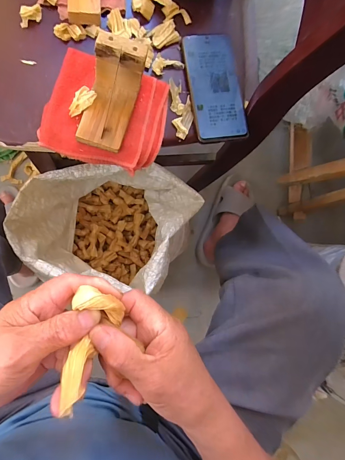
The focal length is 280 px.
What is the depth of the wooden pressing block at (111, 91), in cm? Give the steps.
Edge pixels: (123, 37), (99, 148)
Real span across the view ~ 14.1 cm
Span in pixels = sqrt((123 - 99)**2 + (148 - 37)**2) = 114 px
Distance from the camera = focal length * real span / span in pixels = 280 * 14.1 / 114 = 34.6 cm
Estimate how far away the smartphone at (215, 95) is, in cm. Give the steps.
Edge pixels: (205, 35), (224, 141)
Real span across the view ~ 15.7 cm
Span in pixels = sqrt((224 - 205)**2 + (141 - 35)**2) = 108 px
Distance from the camera = focal length * real span / span in pixels = 280 * 15.7 / 108 = 40.7 cm
